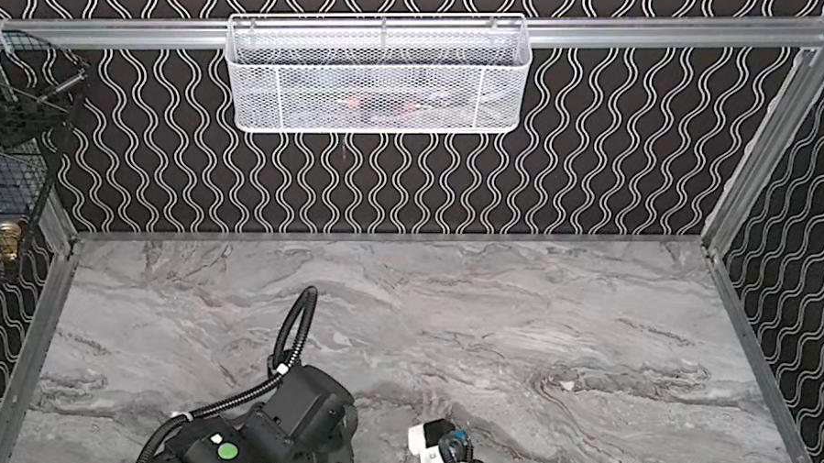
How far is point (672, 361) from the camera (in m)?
1.063
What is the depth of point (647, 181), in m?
1.170
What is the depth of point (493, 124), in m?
0.927
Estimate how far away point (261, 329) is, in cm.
109.9
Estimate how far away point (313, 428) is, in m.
0.600
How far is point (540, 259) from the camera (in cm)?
119.9
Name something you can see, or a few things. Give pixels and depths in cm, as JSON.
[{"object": "brass padlock in basket", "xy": [6, 233], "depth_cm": 82.1}]
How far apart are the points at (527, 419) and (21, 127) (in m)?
0.818
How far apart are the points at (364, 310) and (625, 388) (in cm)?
41.9
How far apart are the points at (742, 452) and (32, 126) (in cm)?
108.2
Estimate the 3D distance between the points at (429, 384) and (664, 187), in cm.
54.8
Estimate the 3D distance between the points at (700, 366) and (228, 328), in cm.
74.1
